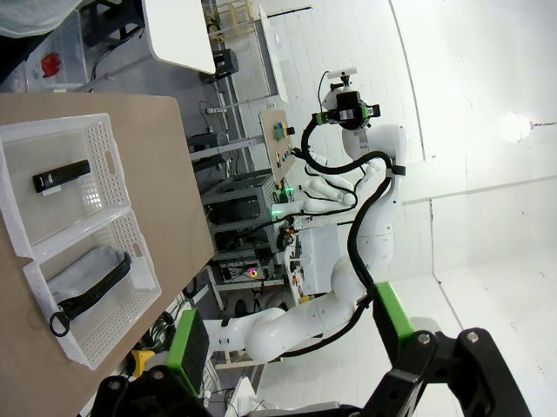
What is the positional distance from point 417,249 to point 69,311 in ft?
12.621

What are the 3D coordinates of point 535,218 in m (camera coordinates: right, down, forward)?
(3.408, 0.040, 3.079)

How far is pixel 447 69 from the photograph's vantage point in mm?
2899

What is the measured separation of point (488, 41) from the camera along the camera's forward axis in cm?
263.6

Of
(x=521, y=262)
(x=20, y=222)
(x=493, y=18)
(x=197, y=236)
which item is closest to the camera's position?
(x=20, y=222)

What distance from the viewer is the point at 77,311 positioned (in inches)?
17.86

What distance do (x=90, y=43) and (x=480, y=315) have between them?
13.432 ft

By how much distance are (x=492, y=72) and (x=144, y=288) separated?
3.944m

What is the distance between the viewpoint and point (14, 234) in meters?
0.384

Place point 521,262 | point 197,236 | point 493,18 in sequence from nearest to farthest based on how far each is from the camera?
point 197,236 → point 493,18 → point 521,262

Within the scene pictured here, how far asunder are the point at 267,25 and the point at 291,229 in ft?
6.671

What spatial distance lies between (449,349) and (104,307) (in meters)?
0.709

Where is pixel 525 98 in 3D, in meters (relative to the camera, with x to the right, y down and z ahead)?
(3.008, -1.394, 2.703)

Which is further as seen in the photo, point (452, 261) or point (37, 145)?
point (452, 261)

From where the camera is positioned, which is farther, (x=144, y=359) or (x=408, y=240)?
(x=408, y=240)

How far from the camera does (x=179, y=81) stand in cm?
267.0

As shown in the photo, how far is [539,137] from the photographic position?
9.138 ft

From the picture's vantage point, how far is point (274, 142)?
2.381m

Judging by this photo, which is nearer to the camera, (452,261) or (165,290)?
(165,290)

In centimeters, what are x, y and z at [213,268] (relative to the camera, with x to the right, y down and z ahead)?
(-51.3, 45.7, 268.1)

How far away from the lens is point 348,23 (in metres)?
3.013

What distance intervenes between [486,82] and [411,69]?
93.8 centimetres

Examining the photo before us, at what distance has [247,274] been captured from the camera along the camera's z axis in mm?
2638
